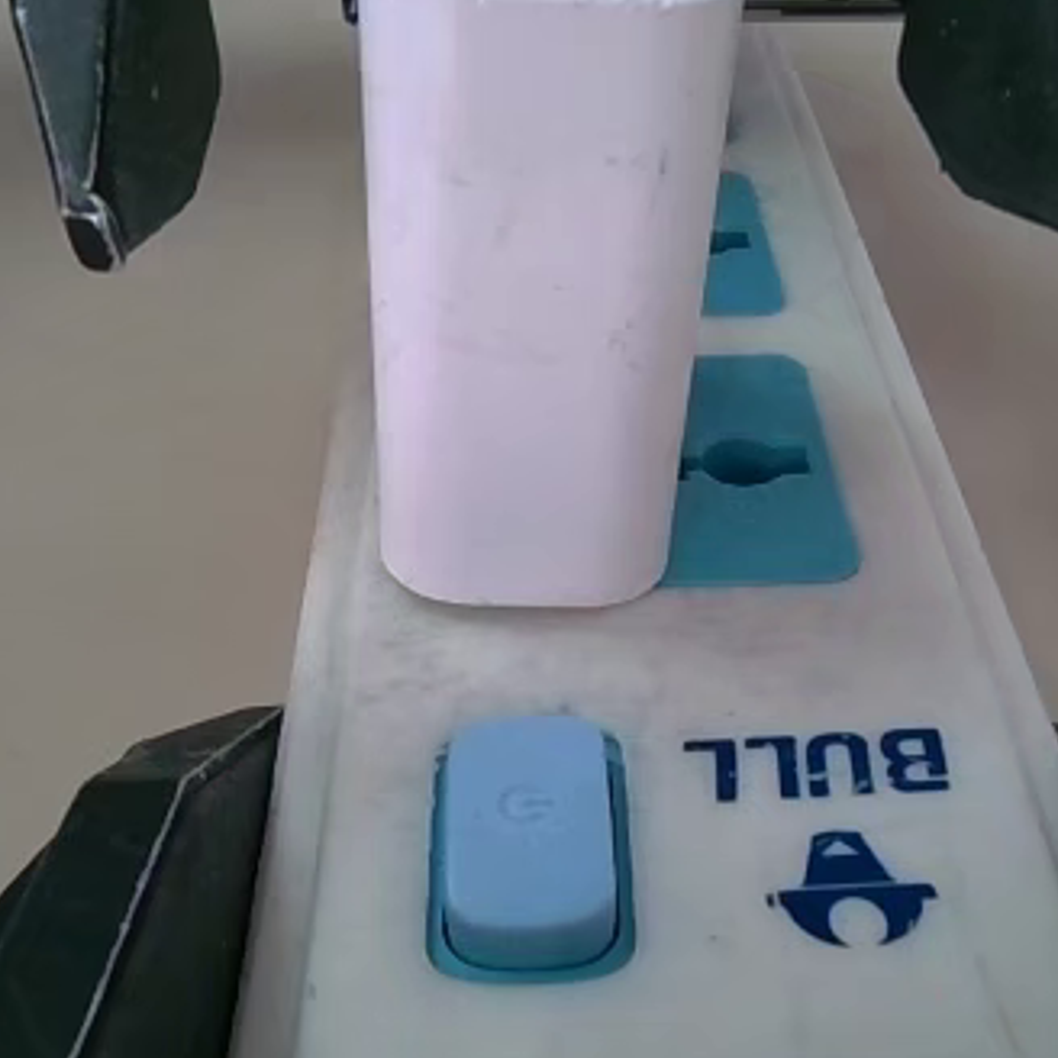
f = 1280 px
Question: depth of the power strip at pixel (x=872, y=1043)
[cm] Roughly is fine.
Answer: The power strip at pixel (x=872, y=1043) sits about 7 centimetres away.

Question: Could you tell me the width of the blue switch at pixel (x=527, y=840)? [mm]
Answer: Maybe 12 millimetres.

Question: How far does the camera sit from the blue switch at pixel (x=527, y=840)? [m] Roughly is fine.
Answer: Estimated at 0.08 metres.

